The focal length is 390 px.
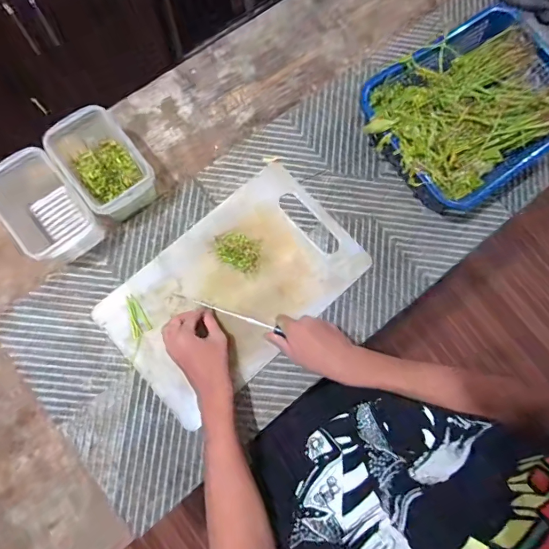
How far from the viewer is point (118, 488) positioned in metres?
0.573

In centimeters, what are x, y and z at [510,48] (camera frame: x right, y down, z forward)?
(40.7, -39.0, 67.2)

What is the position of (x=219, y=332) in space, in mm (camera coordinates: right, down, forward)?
(-84, 89, 595)

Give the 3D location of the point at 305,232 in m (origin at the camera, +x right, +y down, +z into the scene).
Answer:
(0.052, -0.072, 0.662)

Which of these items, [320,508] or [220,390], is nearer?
[320,508]

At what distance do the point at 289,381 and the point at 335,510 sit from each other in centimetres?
23.5

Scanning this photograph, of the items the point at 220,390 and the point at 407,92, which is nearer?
the point at 220,390

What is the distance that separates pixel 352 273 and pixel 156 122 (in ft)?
1.441

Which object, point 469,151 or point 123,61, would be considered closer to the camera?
point 469,151

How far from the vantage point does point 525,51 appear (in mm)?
665

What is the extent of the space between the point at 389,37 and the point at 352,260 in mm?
452

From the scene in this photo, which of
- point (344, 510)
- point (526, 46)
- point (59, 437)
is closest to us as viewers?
point (344, 510)

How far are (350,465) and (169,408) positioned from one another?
0.294 metres

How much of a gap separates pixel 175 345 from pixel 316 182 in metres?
0.359

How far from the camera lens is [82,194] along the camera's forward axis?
56.5 cm

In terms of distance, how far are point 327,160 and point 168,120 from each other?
0.295 meters

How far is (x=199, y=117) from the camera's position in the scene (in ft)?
2.324

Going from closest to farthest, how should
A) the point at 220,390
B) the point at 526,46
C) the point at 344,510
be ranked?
the point at 344,510
the point at 220,390
the point at 526,46

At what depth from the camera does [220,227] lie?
2.124 ft

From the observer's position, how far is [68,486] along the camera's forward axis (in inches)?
22.83

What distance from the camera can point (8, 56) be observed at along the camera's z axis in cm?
100.4

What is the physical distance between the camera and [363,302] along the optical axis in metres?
0.639

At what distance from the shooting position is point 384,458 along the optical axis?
16.05 inches
